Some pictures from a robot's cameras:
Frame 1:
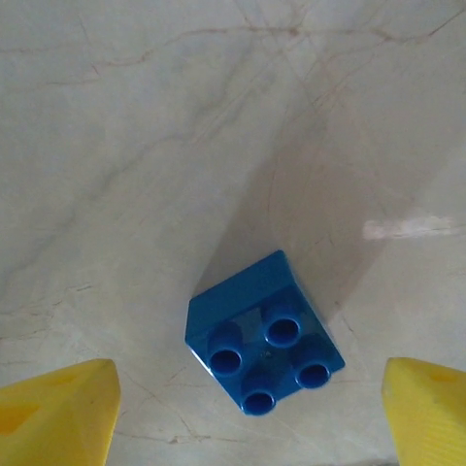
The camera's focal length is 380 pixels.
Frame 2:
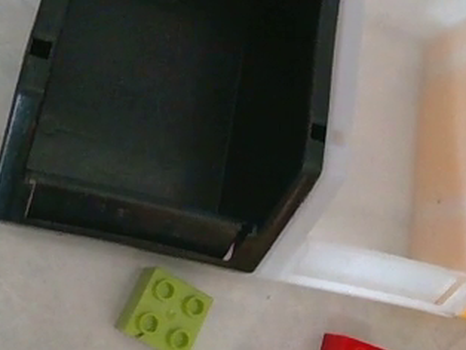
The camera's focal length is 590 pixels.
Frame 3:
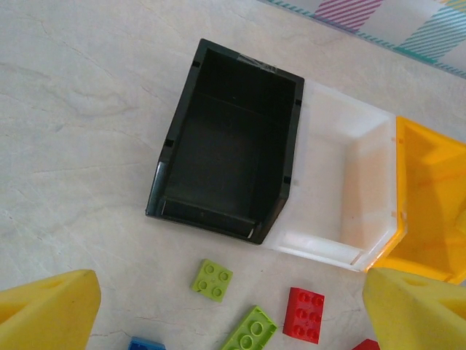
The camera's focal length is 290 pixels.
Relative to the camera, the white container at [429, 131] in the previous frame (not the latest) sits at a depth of 34.9 cm.
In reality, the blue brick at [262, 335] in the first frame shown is 2.9 cm wide.
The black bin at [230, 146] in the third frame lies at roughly 34.6 cm from the camera.
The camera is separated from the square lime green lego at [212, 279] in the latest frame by 28.0 cm.
